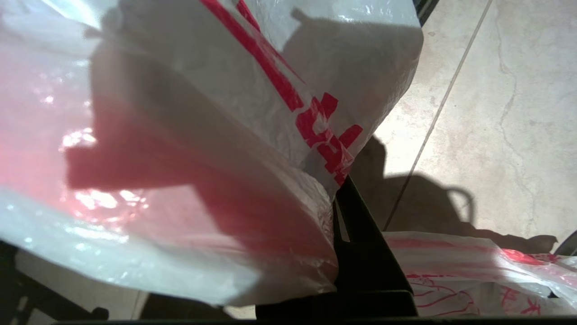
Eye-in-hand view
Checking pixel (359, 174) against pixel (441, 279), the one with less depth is pixel (441, 279).
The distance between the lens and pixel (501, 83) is 330 mm.
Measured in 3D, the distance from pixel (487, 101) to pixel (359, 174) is 169 mm.
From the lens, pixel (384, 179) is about 372 mm away.
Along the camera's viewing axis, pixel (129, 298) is 481 mm out.
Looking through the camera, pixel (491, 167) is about 341 mm away.
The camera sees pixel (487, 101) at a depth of 335 mm.
